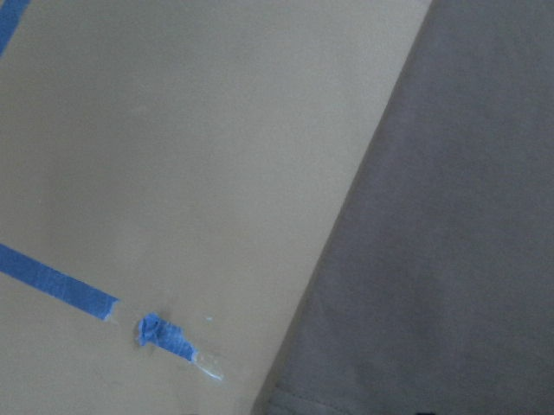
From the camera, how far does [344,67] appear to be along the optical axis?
0.560ft

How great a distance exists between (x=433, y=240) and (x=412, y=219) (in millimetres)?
12

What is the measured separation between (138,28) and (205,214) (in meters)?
0.084

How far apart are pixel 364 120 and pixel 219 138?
0.062 m

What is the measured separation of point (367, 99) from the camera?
0.558ft

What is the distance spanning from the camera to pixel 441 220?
0.167 m

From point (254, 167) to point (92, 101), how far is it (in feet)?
0.242

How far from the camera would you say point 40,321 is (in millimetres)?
164

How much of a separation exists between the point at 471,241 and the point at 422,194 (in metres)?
0.028

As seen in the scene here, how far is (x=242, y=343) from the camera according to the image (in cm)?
16.4

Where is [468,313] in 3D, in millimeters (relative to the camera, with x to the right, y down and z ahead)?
(78, 42, 165)

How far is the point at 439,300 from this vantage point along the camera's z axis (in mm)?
165

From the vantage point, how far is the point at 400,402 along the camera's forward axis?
6.39 inches

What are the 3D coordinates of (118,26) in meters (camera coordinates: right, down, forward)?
(-0.068, -0.078, 0.171)

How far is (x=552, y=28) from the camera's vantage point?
0.171 meters

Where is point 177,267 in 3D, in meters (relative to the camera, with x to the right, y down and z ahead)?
(-0.041, 0.024, 0.166)

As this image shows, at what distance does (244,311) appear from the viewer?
0.165 metres

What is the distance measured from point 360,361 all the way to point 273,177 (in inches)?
3.28
